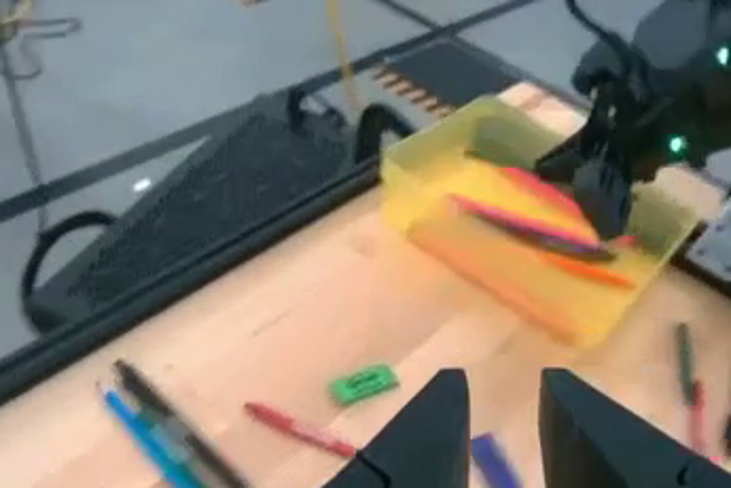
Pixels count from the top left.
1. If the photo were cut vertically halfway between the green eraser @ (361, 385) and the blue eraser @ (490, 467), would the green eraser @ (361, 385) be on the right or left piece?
left
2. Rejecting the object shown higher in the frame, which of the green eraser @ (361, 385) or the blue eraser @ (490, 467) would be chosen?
the blue eraser
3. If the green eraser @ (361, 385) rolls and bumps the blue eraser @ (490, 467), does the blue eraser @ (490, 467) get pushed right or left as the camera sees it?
right
